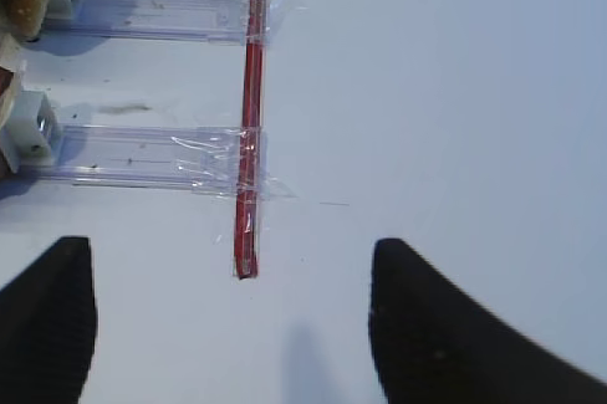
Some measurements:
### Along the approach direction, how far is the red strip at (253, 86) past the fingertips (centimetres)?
24.8 cm

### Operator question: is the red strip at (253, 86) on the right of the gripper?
yes

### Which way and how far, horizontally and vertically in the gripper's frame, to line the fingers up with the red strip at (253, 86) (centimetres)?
right: 1.4 cm, down: 4.3 cm

